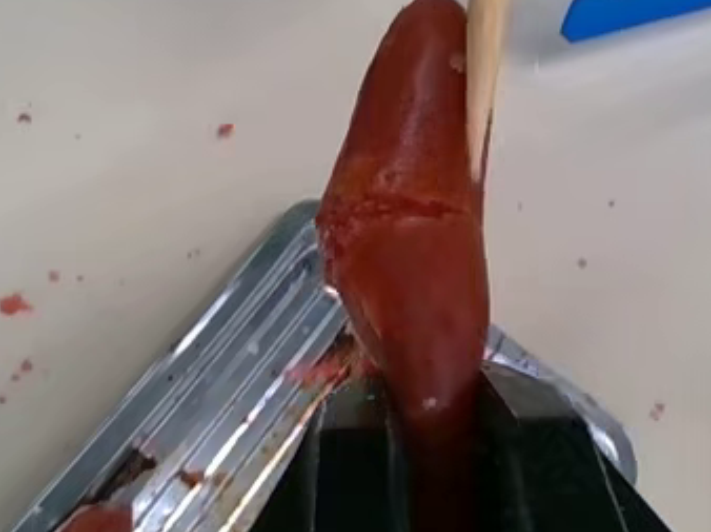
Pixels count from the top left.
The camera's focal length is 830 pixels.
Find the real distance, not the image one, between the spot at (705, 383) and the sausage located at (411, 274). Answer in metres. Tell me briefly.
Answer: roughly 0.240 meters
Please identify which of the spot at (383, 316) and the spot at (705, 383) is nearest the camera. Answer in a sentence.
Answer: The spot at (383, 316) sits closer.
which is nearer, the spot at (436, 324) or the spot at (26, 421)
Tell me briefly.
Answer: Looks like the spot at (436, 324).
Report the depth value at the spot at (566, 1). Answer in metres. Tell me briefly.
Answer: Around 0.294 meters.
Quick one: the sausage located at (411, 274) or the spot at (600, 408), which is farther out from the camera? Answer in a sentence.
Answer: The spot at (600, 408) is more distant.
